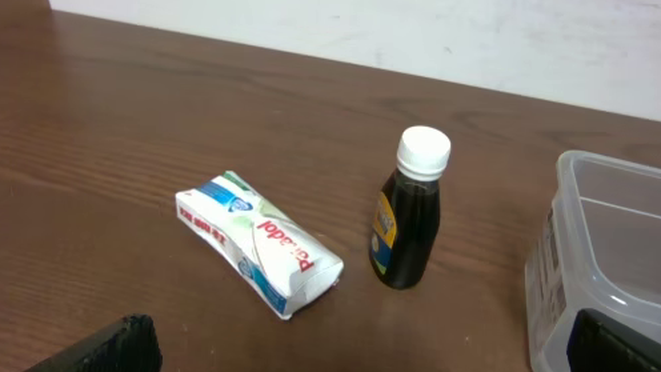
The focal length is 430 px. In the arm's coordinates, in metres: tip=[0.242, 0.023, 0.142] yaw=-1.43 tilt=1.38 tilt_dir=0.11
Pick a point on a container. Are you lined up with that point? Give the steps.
Container: at (651, 228)
Spot straight below the gripper: below the image
Gap right in the image ≈ 0.222 m
Gap up in the image ≈ 0.161 m
Image right, in the arm's axes = (cos(yaw), sin(yaw)) = (cos(-1.43), sin(-1.43)) = (0.140, -0.990)
Image up, in the arm's axes = (-sin(yaw), cos(yaw)) = (0.990, 0.140)
Move = gap right × image right + gap up × image up = 0.222 × (0.140, -0.990) + 0.161 × (0.990, 0.140) = (0.190, -0.197) m
Target = tip + move = (0.242, 0.023) + (0.190, -0.197) = (0.432, -0.174) m
Distance to move = √(0.190² + (-0.197)²) = 0.274 m
Lined up (within 0.02 m)? 0.274 ≥ 0.02, so no
